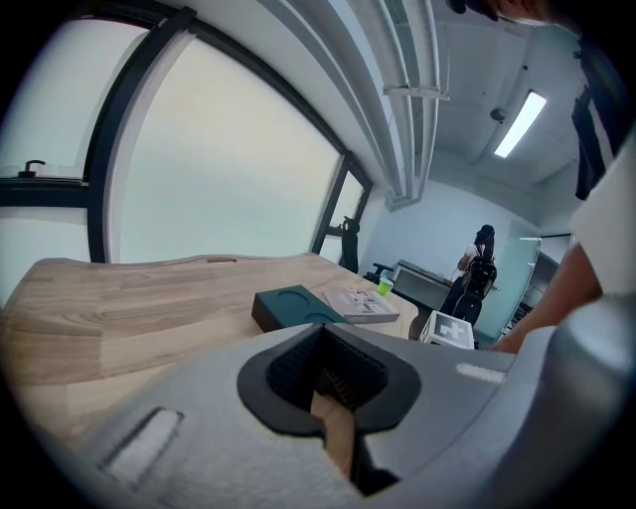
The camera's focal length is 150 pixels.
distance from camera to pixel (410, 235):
278.2 cm
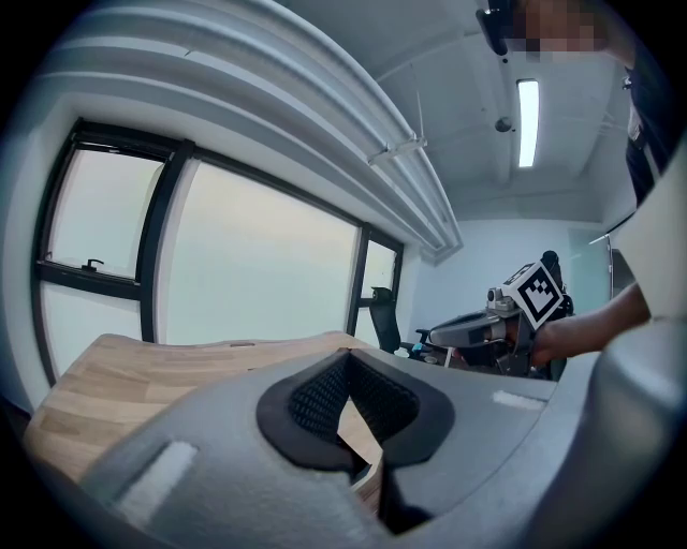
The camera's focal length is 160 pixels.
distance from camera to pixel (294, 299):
131.1 cm
